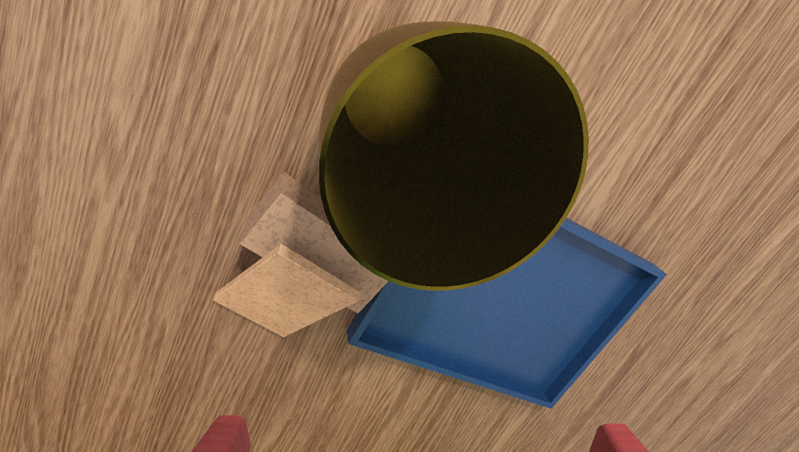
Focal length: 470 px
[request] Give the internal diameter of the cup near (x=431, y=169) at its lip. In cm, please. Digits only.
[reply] 7.6
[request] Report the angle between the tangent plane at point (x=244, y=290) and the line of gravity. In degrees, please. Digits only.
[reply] 59
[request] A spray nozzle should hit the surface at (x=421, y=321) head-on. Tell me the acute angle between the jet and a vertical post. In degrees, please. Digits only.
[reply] 0
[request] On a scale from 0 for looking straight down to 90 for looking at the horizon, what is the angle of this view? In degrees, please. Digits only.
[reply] 29
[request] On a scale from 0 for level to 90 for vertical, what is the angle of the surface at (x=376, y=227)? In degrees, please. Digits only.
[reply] 87
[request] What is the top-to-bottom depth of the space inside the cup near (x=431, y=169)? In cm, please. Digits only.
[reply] 10.9
